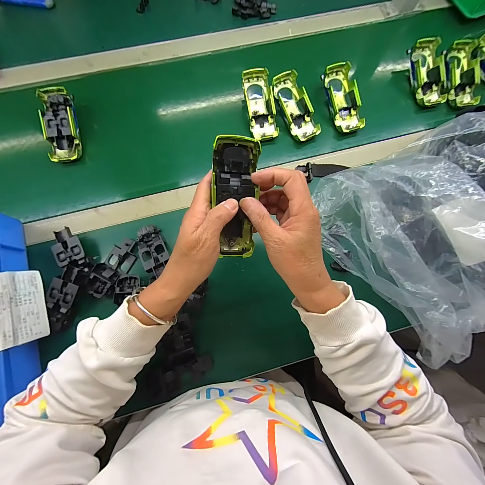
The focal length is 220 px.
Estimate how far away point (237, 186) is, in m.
0.240
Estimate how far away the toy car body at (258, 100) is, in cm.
44.1
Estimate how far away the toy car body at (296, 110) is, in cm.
44.4
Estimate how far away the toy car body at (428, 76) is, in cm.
47.4
